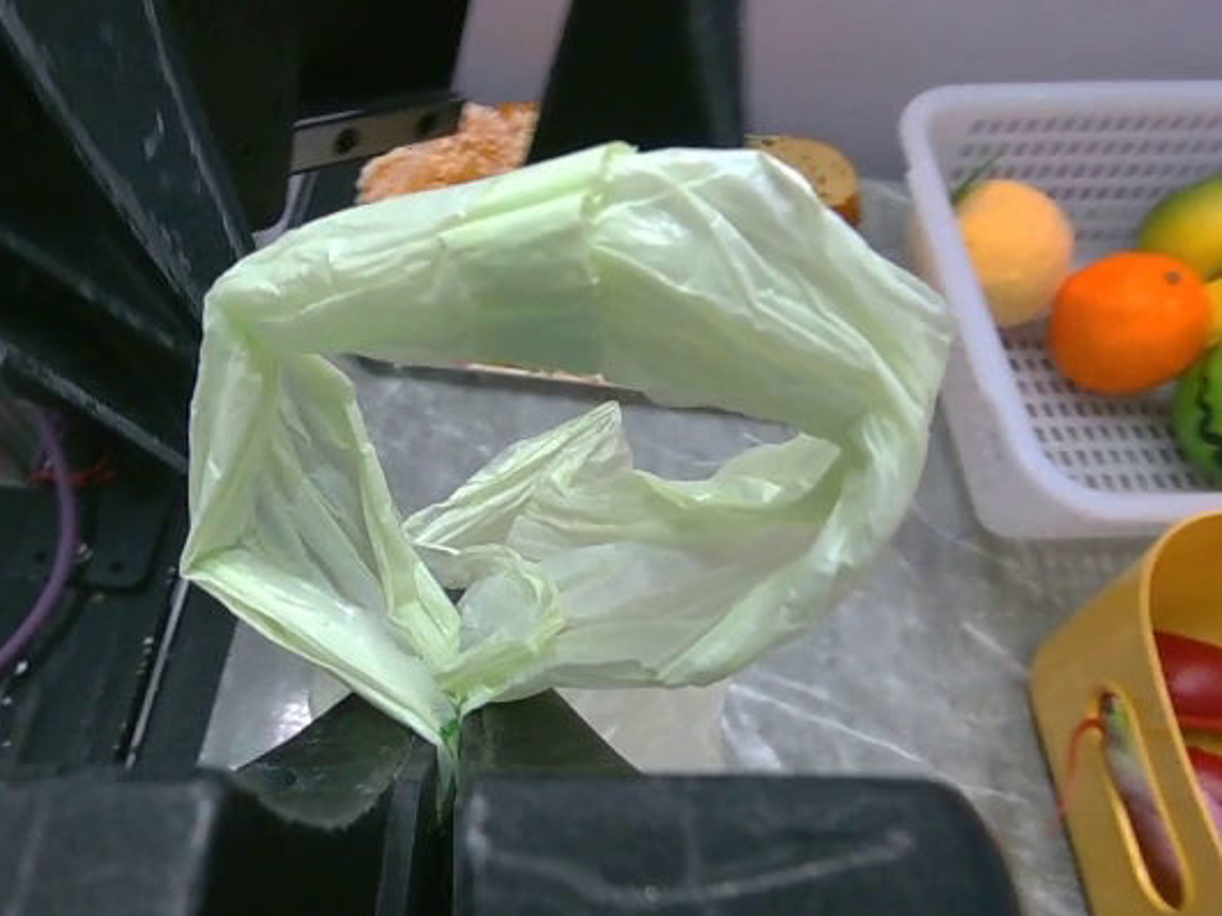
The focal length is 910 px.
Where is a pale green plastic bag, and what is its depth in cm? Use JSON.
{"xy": [686, 275], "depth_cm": 8.4}
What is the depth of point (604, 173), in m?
0.083
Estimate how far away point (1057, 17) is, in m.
0.529
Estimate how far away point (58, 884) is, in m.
0.031
